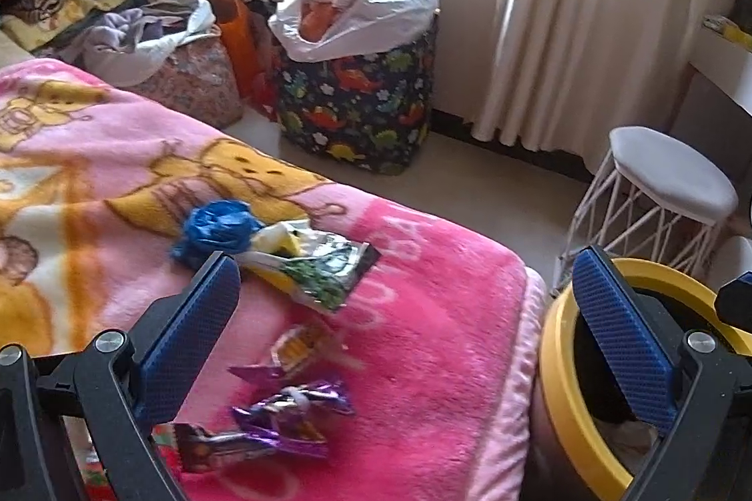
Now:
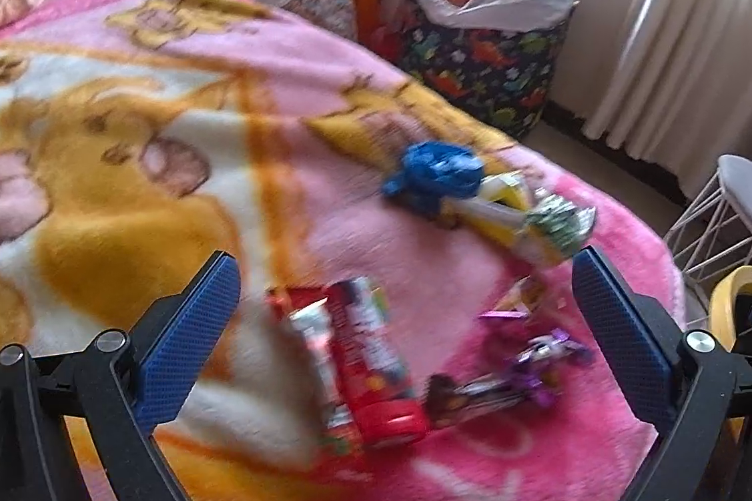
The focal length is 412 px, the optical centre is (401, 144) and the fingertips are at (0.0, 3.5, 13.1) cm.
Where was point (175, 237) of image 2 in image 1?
[5, 320]
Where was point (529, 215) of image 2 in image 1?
[286, 263]
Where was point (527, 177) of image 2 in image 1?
[321, 217]
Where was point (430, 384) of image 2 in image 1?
[177, 433]
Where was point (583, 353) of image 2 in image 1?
[337, 402]
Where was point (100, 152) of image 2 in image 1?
out of view
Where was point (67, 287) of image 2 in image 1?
out of view
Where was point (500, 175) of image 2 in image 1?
[282, 223]
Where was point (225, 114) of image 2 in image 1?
[51, 206]
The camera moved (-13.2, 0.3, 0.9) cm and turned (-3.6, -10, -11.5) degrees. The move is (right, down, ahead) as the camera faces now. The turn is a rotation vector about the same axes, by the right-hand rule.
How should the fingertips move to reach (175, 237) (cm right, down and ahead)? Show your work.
Same point in image 1: (5, 320)
Lens distortion: too large to triangulate
Depth: about 20.8 cm
Right of the camera: about -13.1 cm
Down from the camera: about 5.4 cm
From the fingertips = (right, down, depth) - fingertips = (-13.1, 5.4, 20.8) - (0.0, 3.5, 13.1) = (-13.1, 1.9, 7.7) cm
If I closed now, would that point be between the fingertips? no
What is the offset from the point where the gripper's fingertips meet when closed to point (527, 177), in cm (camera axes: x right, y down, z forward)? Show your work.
Same point in image 1: (321, 217)
Lens distortion: small
With the camera's turn undone = (321, 217) rotated by (3.6, 10, 11.5) degrees = (384, 180)
Parallax in x = 384 - 527 = -143 px
Pixels from centre = 384 - 401 = -17 px
Depth = (focal length * move right - pixels from centre * move ahead) / parallax = (412 * (-13.2) - (-17) * 0.9) / (-143) = (-5438.4 - (-15.3)) / (-143) = -5423.1 / (-143) = 37.9 cm
Right of the camera: about 12.0 cm
Down from the camera: about 3.2 cm
From the fingertips = (right, down, depth) - fingertips = (12.0, 3.2, 37.9) - (0.0, 3.5, 13.1) = (12.0, -0.3, 24.8) cm
If I closed now, would that point be between the fingertips? no
